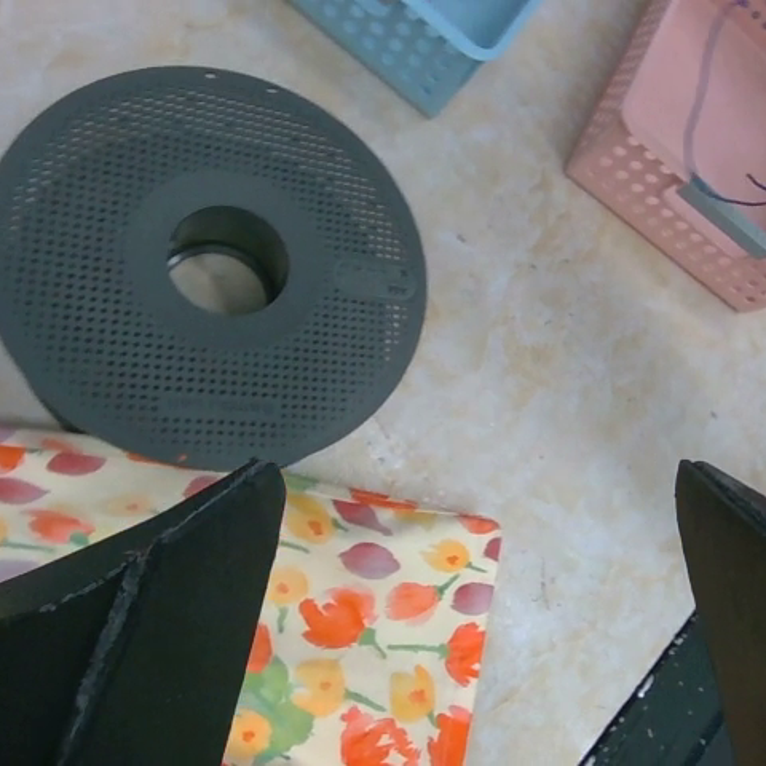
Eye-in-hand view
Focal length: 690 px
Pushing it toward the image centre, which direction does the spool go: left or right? right
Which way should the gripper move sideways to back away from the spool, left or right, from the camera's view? right
